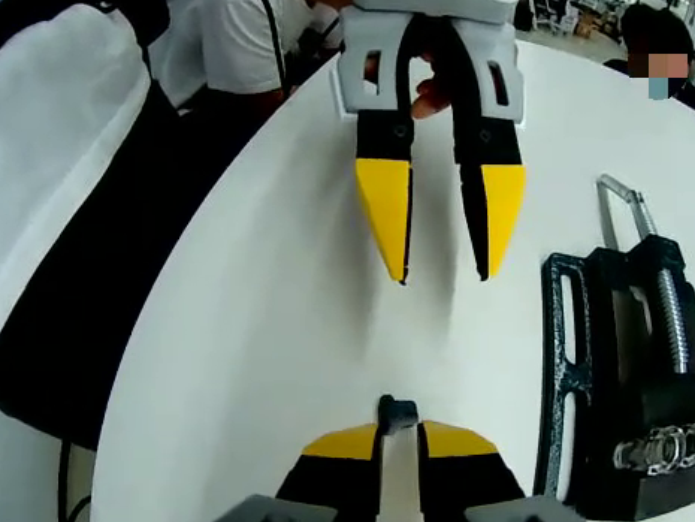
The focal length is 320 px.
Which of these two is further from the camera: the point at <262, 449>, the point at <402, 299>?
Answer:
The point at <402, 299>
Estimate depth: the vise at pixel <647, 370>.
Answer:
9.4 cm
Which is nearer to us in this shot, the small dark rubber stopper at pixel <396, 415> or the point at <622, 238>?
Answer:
The small dark rubber stopper at pixel <396, 415>
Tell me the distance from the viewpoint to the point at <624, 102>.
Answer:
28.2 cm
